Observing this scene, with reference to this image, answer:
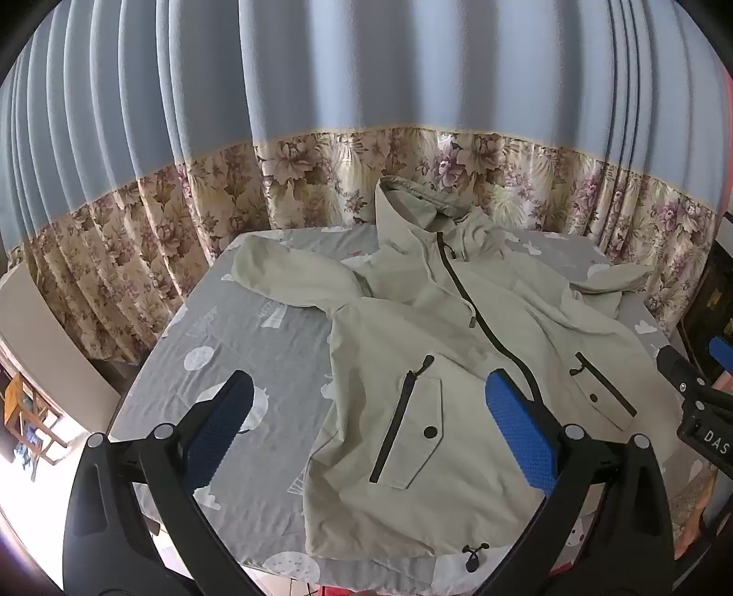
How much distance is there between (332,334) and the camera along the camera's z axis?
377 mm

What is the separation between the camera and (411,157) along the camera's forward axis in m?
0.694

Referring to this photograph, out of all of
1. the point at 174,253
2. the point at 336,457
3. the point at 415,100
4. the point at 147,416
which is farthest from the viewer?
the point at 174,253

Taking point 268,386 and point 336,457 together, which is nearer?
point 336,457

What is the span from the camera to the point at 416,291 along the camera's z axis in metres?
0.479

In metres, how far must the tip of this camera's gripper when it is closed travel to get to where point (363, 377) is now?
0.232

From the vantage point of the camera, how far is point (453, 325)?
15.97 inches

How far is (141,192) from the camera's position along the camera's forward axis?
23.55 inches

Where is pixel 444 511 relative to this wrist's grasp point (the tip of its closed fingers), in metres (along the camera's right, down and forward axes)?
(0.077, 0.181, 0.082)

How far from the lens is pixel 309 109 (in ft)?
1.927

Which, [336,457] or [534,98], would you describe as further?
[534,98]

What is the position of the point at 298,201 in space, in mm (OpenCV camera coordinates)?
(-186, -250, 728)

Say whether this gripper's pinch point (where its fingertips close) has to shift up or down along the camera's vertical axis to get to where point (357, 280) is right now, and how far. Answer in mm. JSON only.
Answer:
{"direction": "up", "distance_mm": 56}

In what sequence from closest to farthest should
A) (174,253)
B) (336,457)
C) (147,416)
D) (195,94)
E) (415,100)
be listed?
(336,457)
(147,416)
(195,94)
(415,100)
(174,253)

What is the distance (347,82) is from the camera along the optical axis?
1.610 feet

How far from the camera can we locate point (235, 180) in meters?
0.693

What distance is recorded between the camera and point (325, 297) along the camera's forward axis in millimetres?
430

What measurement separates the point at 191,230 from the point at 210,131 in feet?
1.277

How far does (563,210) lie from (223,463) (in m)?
1.011

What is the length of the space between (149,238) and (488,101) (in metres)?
1.129

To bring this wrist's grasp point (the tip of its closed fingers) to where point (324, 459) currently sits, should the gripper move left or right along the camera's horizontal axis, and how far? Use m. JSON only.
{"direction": "left", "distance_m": 0.044}

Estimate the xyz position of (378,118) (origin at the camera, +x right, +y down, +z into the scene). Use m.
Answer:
(0.027, -0.408, 0.569)

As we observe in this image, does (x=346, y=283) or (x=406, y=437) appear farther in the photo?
(x=346, y=283)

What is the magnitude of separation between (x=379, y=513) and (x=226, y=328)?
1.252 ft

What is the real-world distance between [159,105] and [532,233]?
43.19 inches

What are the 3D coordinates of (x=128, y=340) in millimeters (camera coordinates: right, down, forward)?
(-1246, 242, 1079)

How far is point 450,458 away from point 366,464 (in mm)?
94
